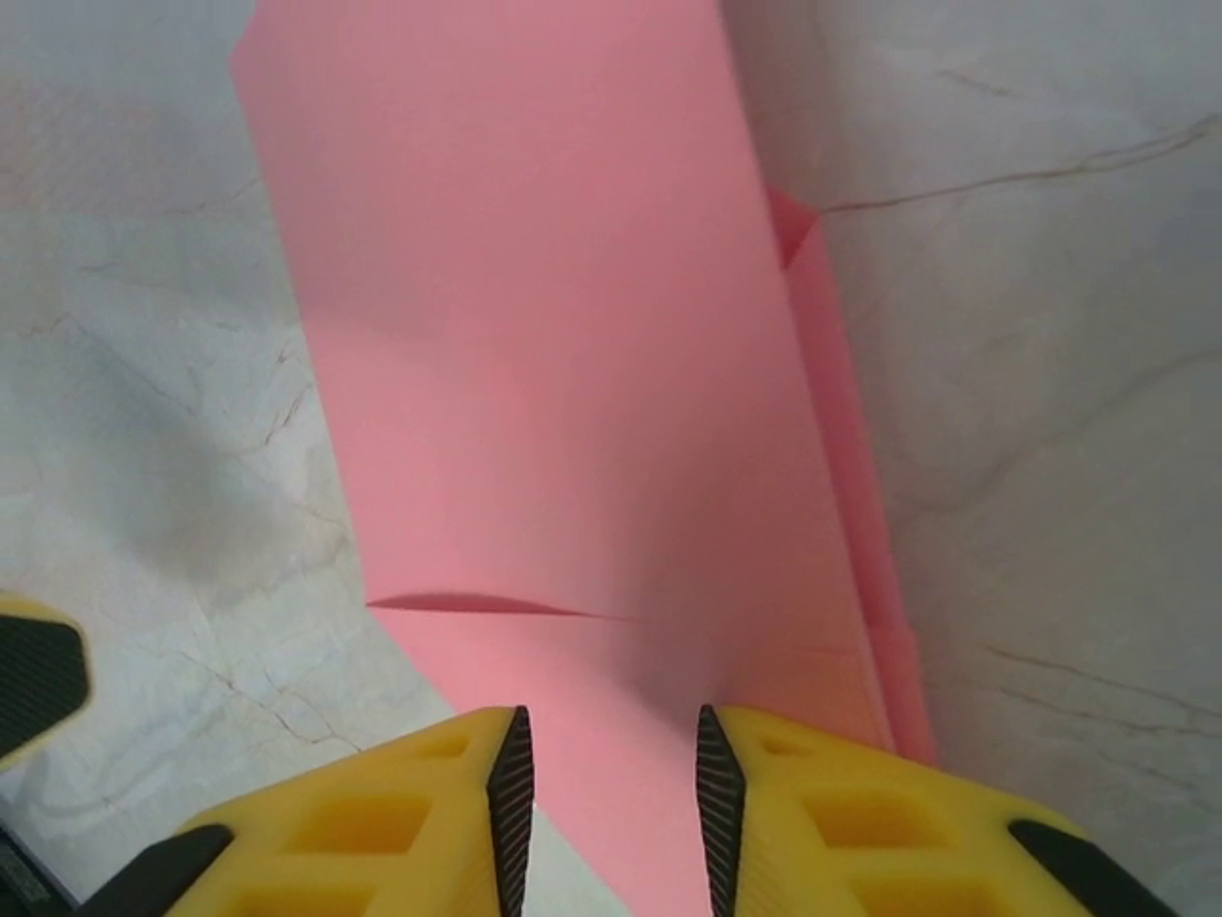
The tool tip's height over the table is 1.5 cm.
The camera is 8.3 cm above the table.
